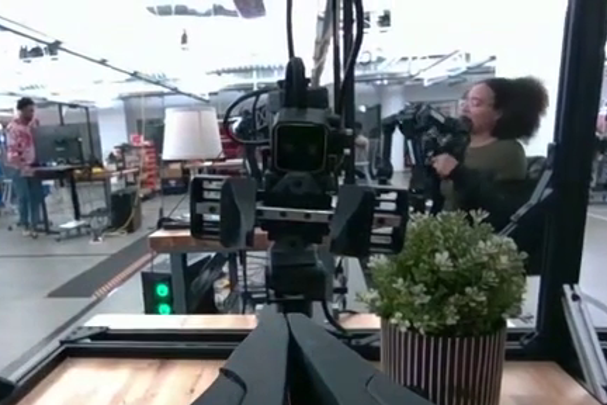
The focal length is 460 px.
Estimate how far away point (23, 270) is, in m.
4.469
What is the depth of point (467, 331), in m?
0.459
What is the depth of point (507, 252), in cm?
46.5
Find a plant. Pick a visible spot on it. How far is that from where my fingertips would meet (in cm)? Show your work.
Where the fingertips would meet: pixel (291, 336), depth ~ 11.0 cm
Plant: pixel (450, 286), depth ~ 45.9 cm
Forward = object depth - fingertip depth = 45.9 - 11.0 = 34.9 cm
Right of the fingertips ~ 19.3 cm
Down from the fingertips ~ 1.0 cm
Total distance = sqrt(forward**2 + right**2 + down**2) = sqrt(34.9**2 + 19.3**2 + 1.0**2) = 39.9 cm
